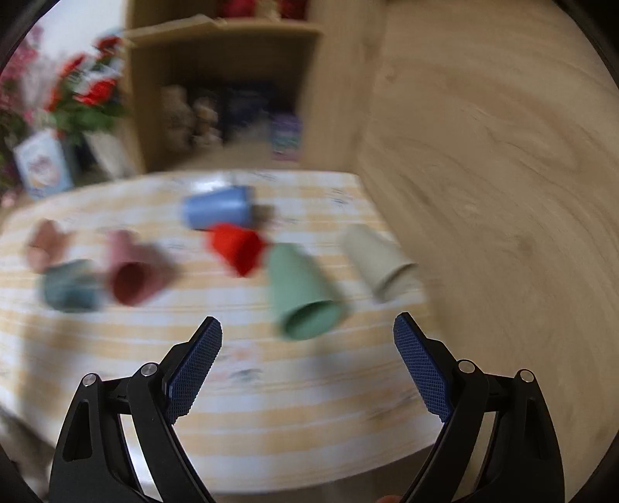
So how far away from us is the green cup at (304, 292) in this picture, in cm? Just the number. -> 23.0
Is the point at (171, 223) or is the wood wall at (503, 174) the farther one from the camera? -> point at (171, 223)
Let me know the depth of the point at (163, 90). Give it in cm. Just the number. -> 46.6
Give me the range from the camera to the point at (423, 67). Give it in cm. Just the number. -> 25.4
If I drew a straight line from the green cup at (304, 292) to the wood wall at (503, 174), how long would it be, in cm? Just the number. -> 25.0
Length of the straight line joining the point at (373, 99) and the point at (228, 195), in cm? Just the number. -> 37.8
